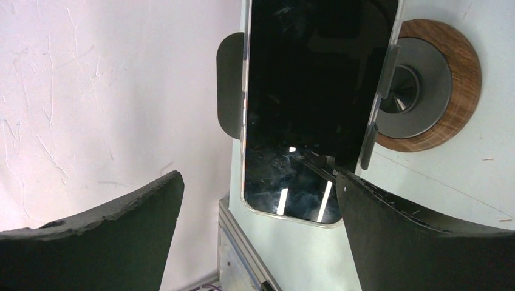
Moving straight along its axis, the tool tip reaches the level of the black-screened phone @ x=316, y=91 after 3.2 cm.
